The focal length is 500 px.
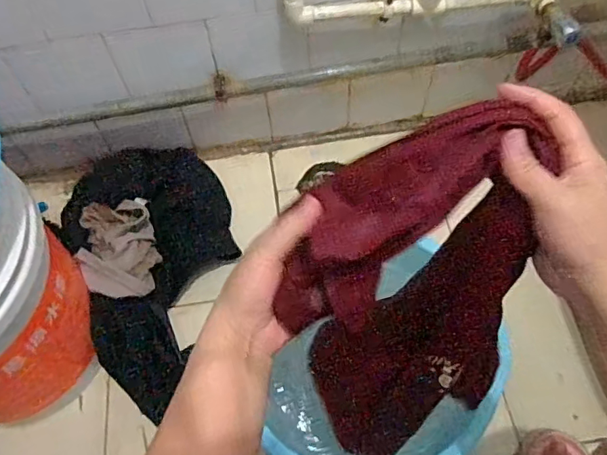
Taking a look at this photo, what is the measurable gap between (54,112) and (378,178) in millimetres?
677

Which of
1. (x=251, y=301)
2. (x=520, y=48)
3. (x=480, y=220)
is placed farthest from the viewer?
(x=520, y=48)

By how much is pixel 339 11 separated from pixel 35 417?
753mm

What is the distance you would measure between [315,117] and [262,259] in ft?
2.122

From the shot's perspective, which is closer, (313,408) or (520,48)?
(313,408)

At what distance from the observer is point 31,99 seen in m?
0.785

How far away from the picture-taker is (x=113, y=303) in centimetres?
74.4

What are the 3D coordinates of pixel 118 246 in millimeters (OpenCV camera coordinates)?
(-278, 28, 747)

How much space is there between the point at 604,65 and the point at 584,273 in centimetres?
51.0

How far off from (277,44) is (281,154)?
24.5 cm

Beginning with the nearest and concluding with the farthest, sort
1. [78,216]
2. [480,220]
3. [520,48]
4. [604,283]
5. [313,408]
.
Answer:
[604,283] < [480,220] < [313,408] < [520,48] < [78,216]

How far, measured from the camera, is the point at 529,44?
0.745m

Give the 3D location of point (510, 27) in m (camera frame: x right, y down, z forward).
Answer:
(0.312, -0.302, 0.750)

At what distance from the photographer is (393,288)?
0.432m

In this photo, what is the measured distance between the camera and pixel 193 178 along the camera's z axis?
0.896 meters

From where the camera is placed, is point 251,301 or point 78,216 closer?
point 251,301

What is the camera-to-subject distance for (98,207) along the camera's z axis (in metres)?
0.845

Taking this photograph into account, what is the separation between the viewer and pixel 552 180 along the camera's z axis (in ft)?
1.002

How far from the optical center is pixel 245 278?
35.3cm

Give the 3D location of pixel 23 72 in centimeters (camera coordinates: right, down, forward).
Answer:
(-42.0, -23.3, 74.7)

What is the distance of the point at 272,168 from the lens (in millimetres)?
965

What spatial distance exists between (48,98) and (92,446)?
54.2cm

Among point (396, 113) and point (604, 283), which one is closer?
point (604, 283)
